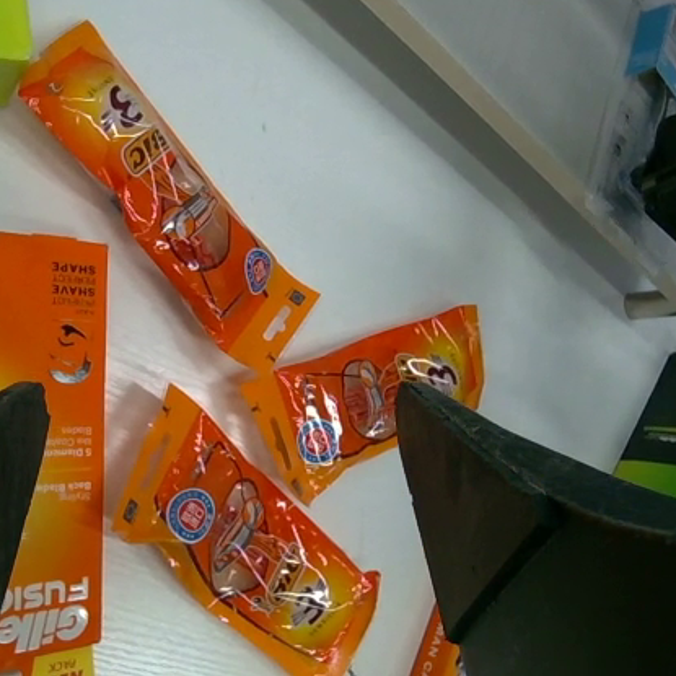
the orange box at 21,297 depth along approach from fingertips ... 9.6 centimeters
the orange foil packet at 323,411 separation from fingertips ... 21.1 centimeters
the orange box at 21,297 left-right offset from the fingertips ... 8.7 centimeters left
